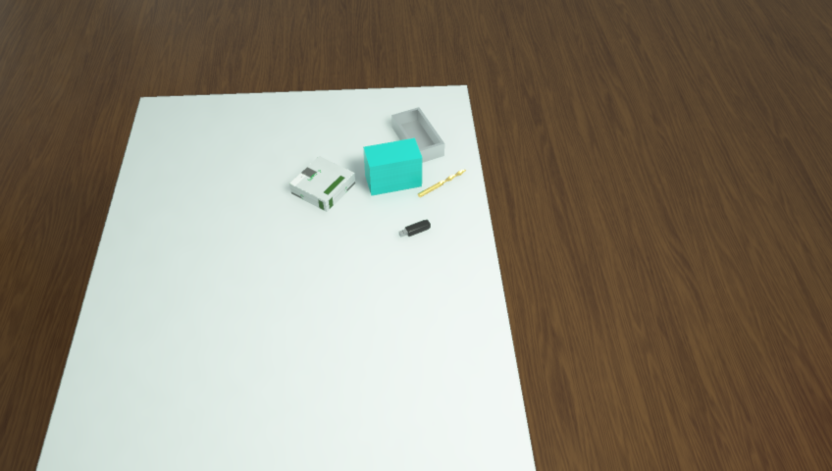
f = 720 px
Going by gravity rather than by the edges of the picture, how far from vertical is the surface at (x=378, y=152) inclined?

90°.

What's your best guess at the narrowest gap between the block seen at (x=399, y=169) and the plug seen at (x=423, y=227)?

3.1 inches.

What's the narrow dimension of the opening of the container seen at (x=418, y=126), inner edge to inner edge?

1.6 inches.

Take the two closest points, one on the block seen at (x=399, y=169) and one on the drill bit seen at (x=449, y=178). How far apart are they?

0.5 inches.

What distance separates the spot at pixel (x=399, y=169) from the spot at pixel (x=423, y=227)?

4.0 inches.

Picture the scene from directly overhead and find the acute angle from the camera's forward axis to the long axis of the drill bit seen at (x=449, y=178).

52°.

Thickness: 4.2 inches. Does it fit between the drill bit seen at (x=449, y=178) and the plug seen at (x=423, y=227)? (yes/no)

No.

